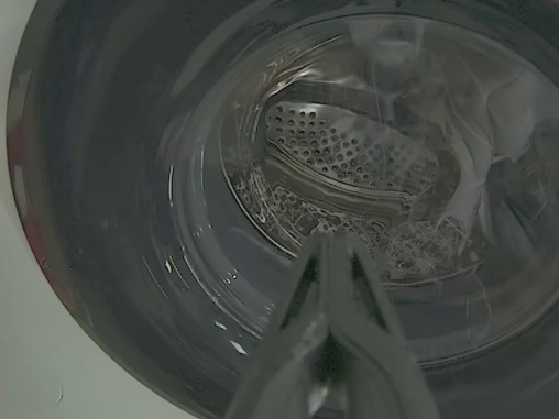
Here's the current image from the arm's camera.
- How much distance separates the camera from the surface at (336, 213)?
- 418 mm
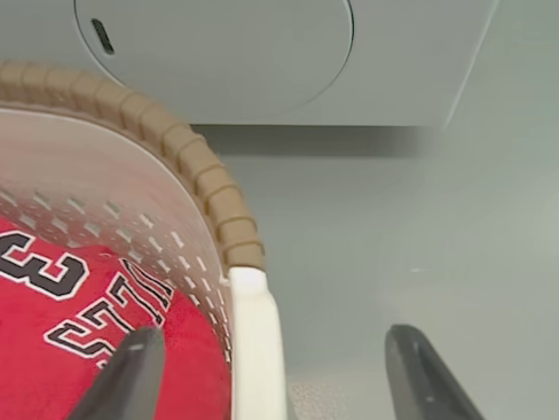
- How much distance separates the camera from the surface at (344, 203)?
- 298 mm
